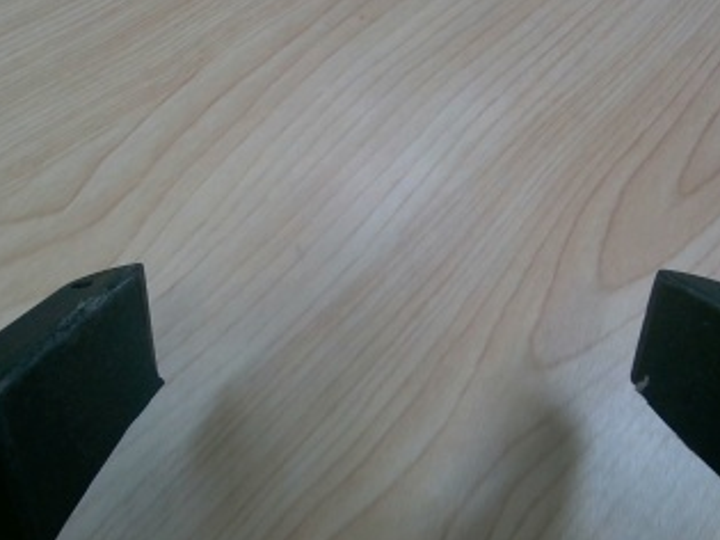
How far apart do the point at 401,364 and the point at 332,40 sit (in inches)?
4.30

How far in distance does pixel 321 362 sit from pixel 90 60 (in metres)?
0.126

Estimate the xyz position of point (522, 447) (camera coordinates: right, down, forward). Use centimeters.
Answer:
(3.5, 3.8, 10.7)

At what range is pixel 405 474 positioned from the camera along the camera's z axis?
10.4cm

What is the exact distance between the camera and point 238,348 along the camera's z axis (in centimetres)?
11.5

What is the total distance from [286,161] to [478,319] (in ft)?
0.222

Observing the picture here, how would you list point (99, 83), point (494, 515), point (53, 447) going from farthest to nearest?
point (99, 83) → point (494, 515) → point (53, 447)

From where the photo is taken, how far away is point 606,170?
0.460 feet

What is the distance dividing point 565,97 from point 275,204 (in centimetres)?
9.4

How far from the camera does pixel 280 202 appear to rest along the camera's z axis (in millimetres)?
133

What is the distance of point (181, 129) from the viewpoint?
14.4 cm

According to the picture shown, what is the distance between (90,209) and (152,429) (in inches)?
2.49

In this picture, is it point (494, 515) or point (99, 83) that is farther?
point (99, 83)

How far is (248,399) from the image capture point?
11.0 centimetres

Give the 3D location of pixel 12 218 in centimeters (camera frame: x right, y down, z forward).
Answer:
(-9.4, -1.4, 13.0)

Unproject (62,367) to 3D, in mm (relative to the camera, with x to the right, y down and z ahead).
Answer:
(-39, 13, 63)

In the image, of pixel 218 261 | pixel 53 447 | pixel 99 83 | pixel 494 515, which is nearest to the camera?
pixel 53 447

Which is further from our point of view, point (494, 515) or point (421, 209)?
point (421, 209)

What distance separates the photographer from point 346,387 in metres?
0.112

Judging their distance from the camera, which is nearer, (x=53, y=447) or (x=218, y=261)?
(x=53, y=447)

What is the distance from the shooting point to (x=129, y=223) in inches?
5.11

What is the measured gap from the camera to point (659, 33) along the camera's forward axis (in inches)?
6.49

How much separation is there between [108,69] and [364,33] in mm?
83
